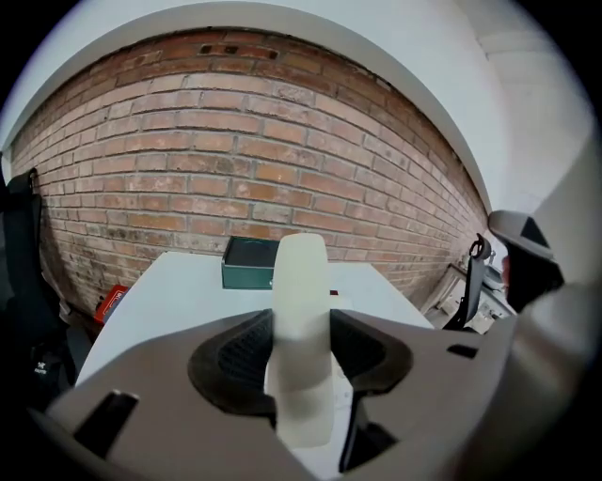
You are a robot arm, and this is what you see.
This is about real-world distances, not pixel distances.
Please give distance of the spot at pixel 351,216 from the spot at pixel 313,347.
18.5 inches
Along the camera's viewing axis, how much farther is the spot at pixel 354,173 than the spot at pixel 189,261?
2.2 inches
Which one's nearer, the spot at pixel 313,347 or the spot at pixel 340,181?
The spot at pixel 313,347
